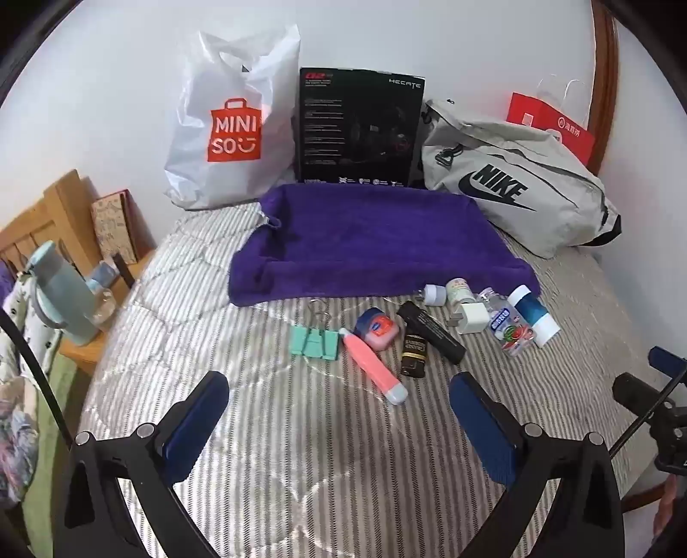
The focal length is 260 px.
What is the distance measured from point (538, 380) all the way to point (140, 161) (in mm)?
860

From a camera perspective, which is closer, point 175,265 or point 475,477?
point 475,477

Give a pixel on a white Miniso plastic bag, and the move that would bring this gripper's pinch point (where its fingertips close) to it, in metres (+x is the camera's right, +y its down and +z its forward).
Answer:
(232,124), offset (-0.157, -0.289, 0.172)

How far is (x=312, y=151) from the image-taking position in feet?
1.35

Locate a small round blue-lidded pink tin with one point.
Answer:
(378,330)

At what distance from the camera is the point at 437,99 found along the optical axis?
39.4 cm

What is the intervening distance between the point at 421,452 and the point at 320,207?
1.186 ft

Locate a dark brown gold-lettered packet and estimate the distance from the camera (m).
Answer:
(414, 352), 0.232 m

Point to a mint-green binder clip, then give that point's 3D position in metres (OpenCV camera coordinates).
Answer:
(314, 341), at (-0.022, 0.039, 0.233)

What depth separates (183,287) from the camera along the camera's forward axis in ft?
0.95

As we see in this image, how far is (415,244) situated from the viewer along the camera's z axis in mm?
354

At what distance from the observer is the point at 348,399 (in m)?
0.21

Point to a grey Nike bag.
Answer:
[515,180]

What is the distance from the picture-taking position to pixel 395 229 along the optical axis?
376 millimetres

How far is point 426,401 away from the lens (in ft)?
0.68

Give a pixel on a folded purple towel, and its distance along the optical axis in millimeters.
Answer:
(369, 240), 353 millimeters

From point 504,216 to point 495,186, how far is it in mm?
55

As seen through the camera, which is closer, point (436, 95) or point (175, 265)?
point (175, 265)

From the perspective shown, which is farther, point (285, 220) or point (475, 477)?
point (285, 220)

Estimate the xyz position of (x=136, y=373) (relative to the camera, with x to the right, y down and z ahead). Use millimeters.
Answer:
(-209, 78, 204)

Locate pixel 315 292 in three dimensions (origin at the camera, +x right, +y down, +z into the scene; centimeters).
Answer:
(-2.6, -0.6, 28.1)

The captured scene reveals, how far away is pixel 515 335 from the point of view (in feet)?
0.74

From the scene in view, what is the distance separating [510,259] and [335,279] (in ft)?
0.78
